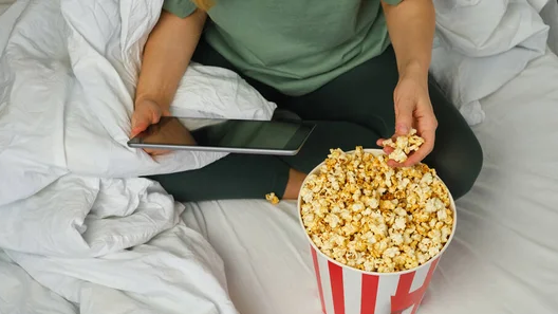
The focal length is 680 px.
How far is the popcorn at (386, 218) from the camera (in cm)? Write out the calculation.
Edges: (299, 210), (454, 210)
Physical size ~ 18.3 cm
Size in the image = 454 - 299 = 155 px
Distance = focal length * physical size / size in the image = 680 * 18.3 / 155 = 80.3 cm
